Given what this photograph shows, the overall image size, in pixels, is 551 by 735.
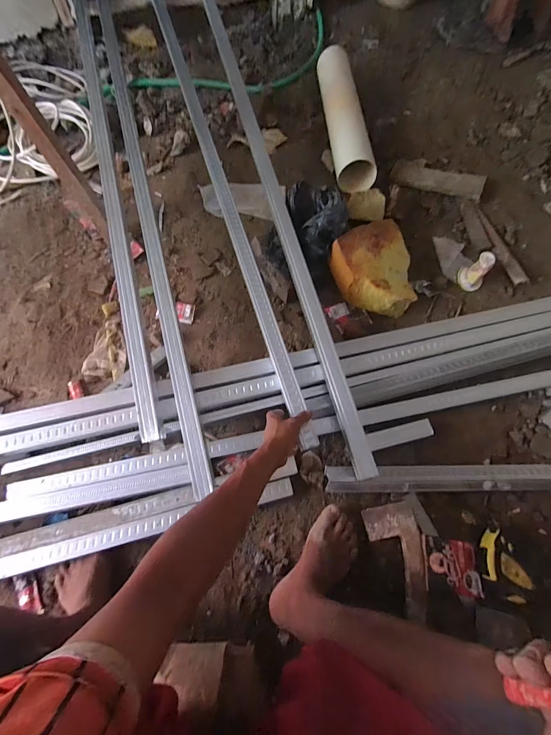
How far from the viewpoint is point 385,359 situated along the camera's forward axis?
70.3 cm

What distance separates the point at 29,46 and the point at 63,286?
3.407ft

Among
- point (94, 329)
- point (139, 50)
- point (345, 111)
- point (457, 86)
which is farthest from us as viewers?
point (139, 50)

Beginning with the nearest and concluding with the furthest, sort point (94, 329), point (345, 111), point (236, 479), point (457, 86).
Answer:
point (236, 479) → point (94, 329) → point (345, 111) → point (457, 86)

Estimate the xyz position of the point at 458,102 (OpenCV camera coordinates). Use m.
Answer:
(0.651, -0.943, 1.131)

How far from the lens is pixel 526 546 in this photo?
0.638m

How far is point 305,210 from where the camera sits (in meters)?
0.877

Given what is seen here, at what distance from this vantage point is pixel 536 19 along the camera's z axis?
4.150ft

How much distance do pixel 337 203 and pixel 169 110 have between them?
904 millimetres

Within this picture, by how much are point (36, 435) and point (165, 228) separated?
2.211 ft

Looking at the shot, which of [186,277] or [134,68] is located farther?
[134,68]

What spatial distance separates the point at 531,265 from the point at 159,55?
1624 mm

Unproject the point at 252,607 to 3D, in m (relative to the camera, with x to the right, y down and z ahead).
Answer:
(-0.042, 0.436, 0.576)

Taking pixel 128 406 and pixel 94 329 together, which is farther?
pixel 94 329

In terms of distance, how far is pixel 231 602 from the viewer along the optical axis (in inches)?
22.97

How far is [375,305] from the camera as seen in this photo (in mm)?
786

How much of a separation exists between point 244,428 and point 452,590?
49.4 centimetres

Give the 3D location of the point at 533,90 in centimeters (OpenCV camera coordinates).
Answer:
(90.0, -96.7, 110.9)

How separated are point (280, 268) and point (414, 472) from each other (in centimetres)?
55.9

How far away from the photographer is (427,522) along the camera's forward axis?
0.611m

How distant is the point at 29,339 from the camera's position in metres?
0.819

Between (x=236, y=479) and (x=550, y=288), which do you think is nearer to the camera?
(x=236, y=479)

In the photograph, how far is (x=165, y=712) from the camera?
1.199ft
